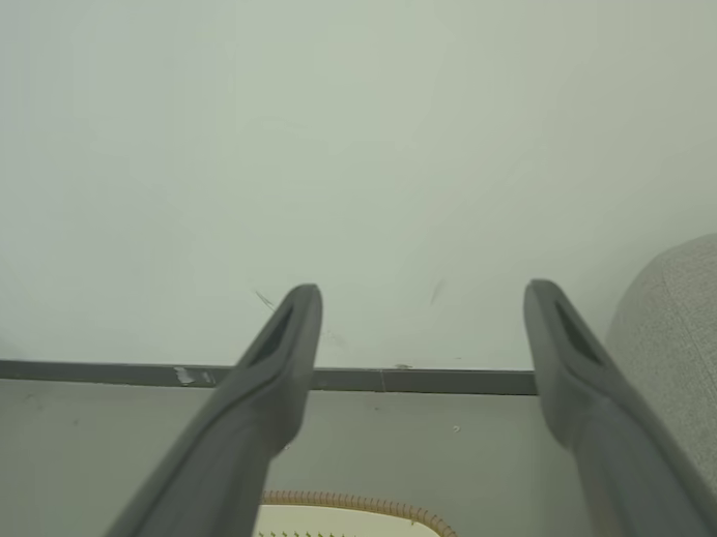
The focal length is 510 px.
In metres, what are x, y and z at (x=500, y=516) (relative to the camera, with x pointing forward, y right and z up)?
(0.584, 0.167, -0.292)

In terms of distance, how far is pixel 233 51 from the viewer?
573 mm

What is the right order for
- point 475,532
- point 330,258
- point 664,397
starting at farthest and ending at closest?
1. point 330,258
2. point 475,532
3. point 664,397

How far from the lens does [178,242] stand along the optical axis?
743 millimetres

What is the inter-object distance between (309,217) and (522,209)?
0.864 feet

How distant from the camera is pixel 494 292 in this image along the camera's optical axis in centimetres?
64.9

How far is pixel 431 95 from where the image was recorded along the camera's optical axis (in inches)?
21.31

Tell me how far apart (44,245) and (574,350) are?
89.6 centimetres

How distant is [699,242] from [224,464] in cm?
45.8

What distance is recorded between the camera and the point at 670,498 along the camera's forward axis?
0.059 meters

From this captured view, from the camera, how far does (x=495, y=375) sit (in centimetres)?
72.0

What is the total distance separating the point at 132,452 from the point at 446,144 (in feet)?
2.122

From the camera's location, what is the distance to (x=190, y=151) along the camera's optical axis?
65.8 cm

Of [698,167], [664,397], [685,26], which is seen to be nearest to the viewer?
[664,397]

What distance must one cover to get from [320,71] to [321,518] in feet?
1.500

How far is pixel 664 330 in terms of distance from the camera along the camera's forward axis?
0.362 m

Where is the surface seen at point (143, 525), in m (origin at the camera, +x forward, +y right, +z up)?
(0.063, -0.026, -0.031)

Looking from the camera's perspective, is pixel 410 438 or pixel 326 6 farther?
pixel 410 438

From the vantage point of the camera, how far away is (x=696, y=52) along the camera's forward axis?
0.453m

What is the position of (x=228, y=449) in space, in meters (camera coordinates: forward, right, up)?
(0.074, -0.018, -0.026)

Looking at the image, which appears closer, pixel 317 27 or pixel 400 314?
pixel 317 27

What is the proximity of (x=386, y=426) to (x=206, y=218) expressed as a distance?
0.384 meters

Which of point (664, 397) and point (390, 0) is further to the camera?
point (390, 0)
